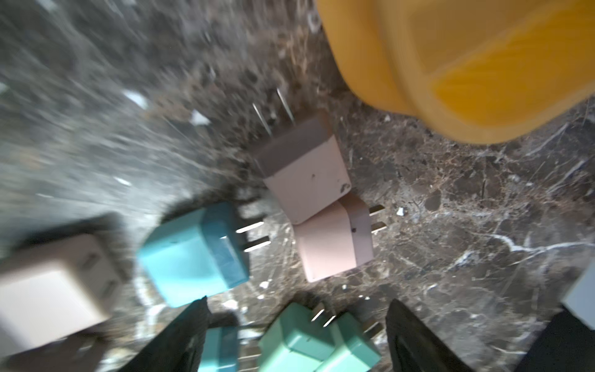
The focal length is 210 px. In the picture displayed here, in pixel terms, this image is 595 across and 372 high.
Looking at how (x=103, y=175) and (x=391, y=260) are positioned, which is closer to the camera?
(x=103, y=175)

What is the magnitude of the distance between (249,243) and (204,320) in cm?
4.6

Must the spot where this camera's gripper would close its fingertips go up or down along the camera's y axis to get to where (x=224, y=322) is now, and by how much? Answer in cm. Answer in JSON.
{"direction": "down", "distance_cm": 4.1}

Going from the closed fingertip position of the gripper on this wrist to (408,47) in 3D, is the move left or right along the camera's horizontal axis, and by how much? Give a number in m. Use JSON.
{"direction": "right", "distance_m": 0.030}

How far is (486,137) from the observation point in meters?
0.073

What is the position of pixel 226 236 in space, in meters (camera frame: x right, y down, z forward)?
(-0.035, 0.023, 0.108)

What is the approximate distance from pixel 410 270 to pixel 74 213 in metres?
0.236

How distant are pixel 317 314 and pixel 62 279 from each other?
15.0 centimetres

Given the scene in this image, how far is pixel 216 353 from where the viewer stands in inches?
5.33

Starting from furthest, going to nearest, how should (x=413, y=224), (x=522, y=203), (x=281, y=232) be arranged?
(x=522, y=203)
(x=413, y=224)
(x=281, y=232)

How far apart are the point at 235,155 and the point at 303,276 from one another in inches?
3.84

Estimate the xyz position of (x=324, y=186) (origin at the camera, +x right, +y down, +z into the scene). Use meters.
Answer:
(0.016, -0.001, 0.109)

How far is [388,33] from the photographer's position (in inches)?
2.13

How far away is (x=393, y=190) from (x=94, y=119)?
17.8cm

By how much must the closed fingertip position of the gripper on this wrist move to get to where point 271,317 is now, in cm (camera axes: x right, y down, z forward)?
(-1.9, 4.3, 6.8)

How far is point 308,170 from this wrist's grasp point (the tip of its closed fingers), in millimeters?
60

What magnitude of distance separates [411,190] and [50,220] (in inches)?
8.63

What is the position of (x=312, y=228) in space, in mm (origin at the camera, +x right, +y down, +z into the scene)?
(10, 21, 117)

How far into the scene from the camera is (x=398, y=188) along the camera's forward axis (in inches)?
6.04

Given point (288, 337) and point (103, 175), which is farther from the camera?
point (288, 337)

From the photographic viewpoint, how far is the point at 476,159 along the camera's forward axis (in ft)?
0.534

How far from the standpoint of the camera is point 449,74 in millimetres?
127

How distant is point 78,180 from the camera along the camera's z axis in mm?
104

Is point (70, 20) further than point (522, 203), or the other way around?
point (522, 203)

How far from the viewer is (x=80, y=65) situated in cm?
9.1

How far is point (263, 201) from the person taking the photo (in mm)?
131

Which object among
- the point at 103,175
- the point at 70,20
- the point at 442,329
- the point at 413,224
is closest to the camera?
the point at 70,20
